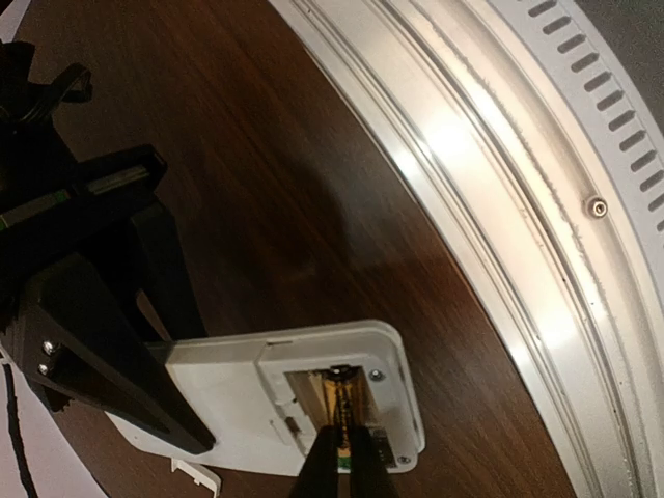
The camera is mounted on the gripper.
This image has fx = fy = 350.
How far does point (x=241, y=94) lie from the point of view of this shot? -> About 0.182 metres.
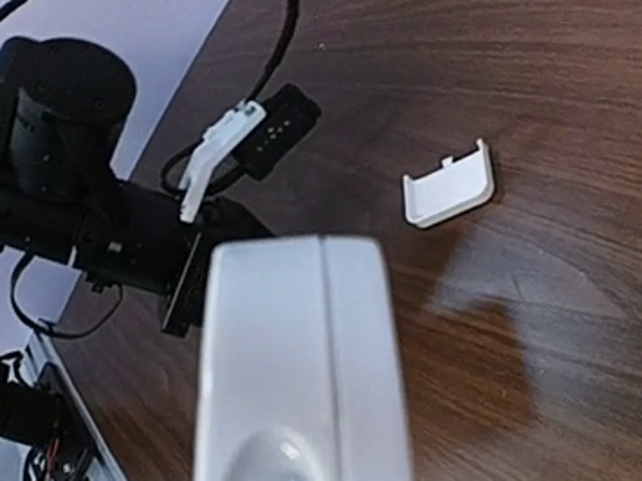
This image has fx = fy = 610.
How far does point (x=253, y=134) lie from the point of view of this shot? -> About 0.322 metres.
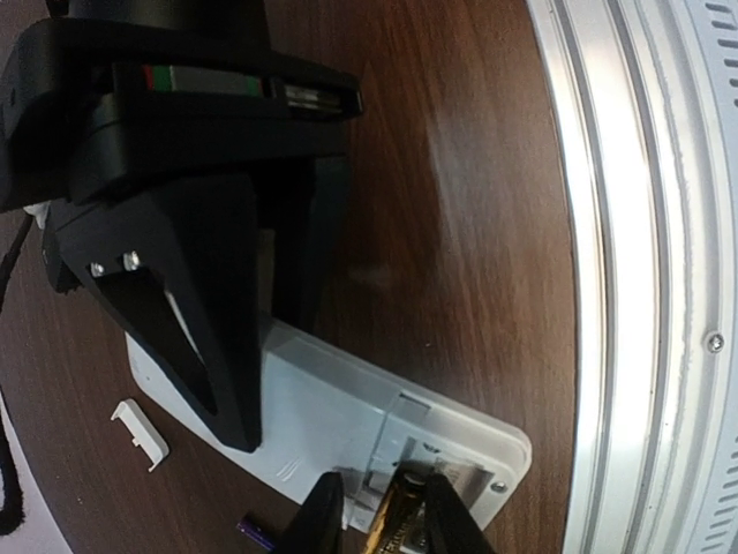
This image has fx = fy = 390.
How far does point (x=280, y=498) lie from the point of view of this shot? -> About 0.231 metres.
